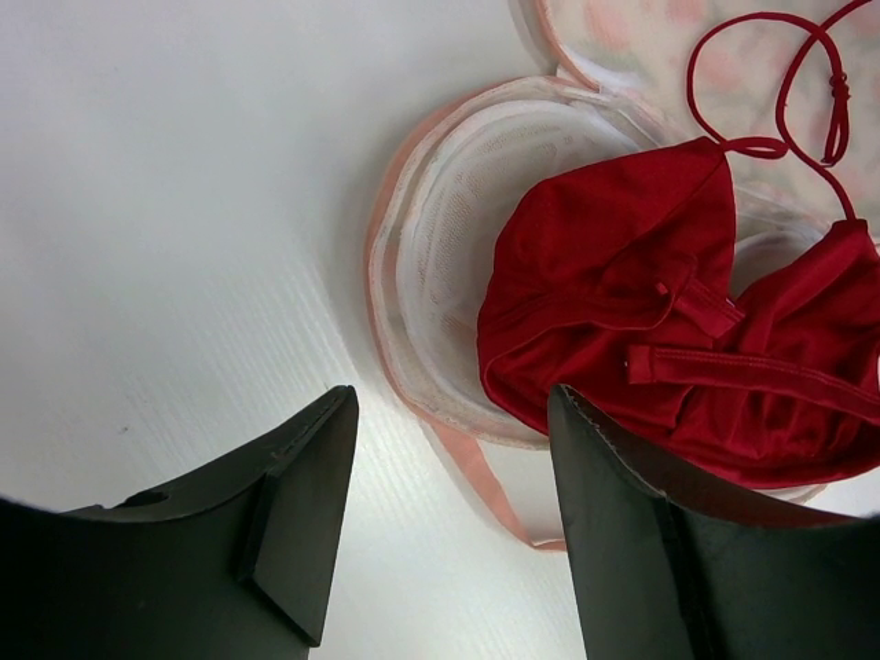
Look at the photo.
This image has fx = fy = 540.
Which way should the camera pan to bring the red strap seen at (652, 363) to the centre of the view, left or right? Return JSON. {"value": "right"}
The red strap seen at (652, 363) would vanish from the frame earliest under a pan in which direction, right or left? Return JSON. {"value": "left"}
